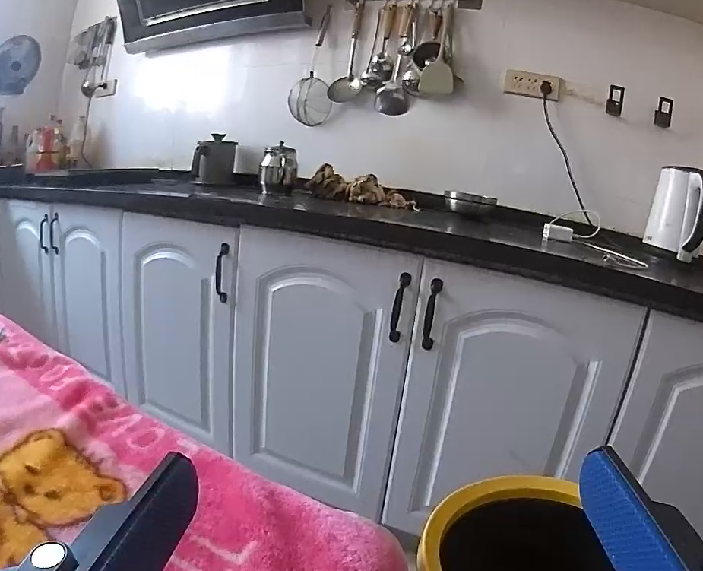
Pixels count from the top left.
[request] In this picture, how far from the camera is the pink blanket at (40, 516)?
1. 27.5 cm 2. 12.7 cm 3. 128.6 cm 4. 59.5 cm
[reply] 1. 27.5 cm
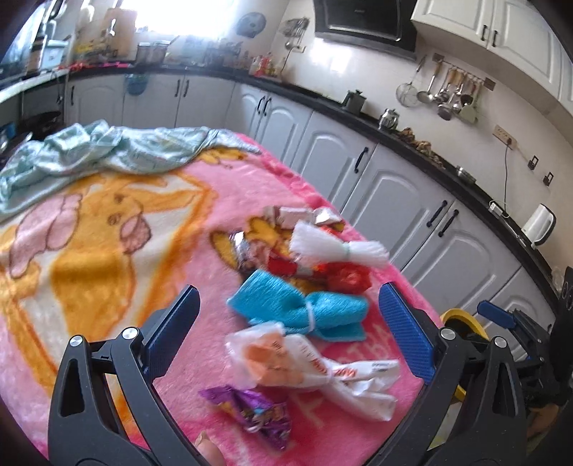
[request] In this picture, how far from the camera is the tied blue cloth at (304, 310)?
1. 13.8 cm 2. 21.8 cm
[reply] 2. 21.8 cm
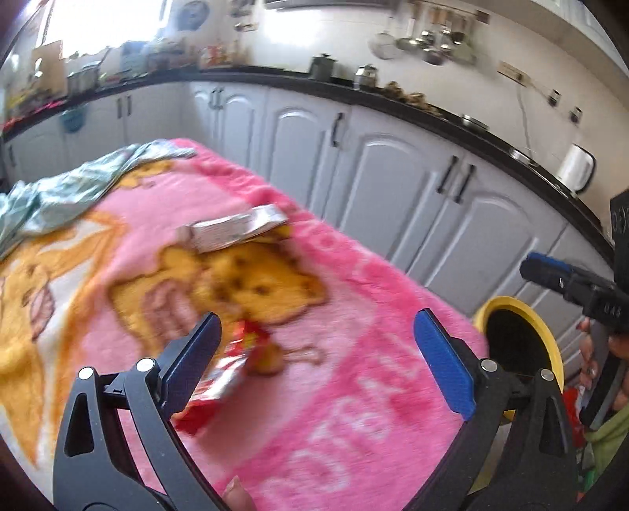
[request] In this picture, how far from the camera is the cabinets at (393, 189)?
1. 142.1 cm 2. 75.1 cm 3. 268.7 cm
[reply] 2. 75.1 cm
